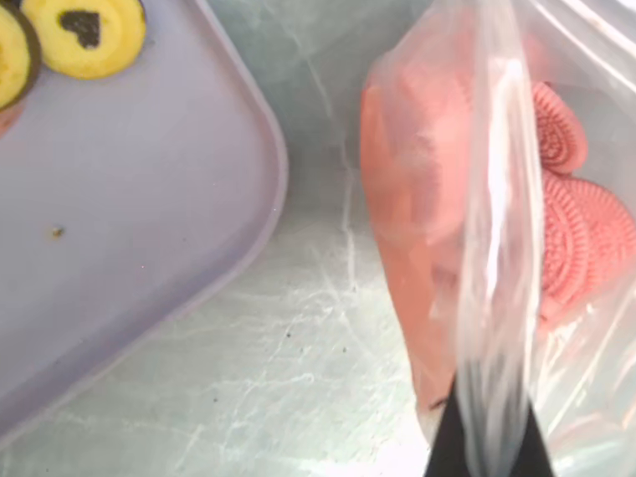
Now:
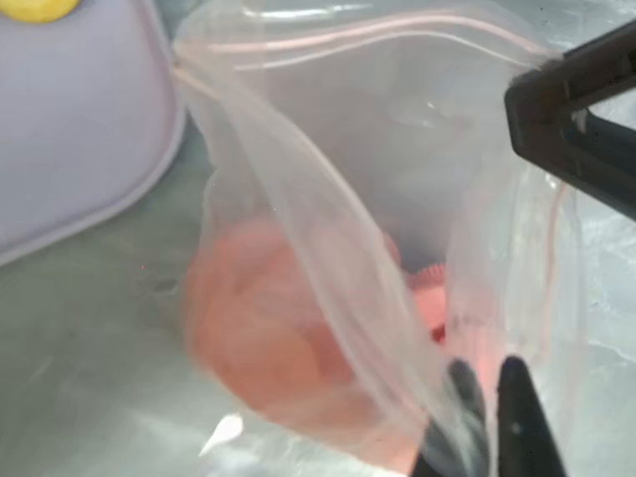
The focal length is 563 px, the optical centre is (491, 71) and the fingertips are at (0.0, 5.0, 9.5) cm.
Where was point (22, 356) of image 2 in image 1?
[171, 431]
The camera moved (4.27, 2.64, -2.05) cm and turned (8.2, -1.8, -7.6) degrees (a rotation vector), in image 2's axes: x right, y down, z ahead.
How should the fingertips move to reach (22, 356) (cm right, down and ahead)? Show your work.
Match in image 1: (171, 431)
Lens distortion: small
Without the rotation = (171, 431) rotated by (-8.2, 1.8, 7.6) degrees = (108, 497)
Parallax in y = 497 - 356 = 141 px
Pixels from centre = 497 - 71 = 426 px
Depth = (focal length * move down - pixels from centre * move ahead) / parallax = (563 * 2.64 - 426 * (-2.05)) / 141 = (1486.32 - (-873.3)) / 141 = 2359.62 / 141 = 16.7 cm
Right of the camera ~ -13.9 cm
Down from the camera ~ 8.0 cm
Offset = (right, down, depth) - fingertips = (-13.9, 8.0, 16.7) - (0.0, 5.0, 9.5) = (-13.9, 3.0, 7.2) cm
Between the fingers? no
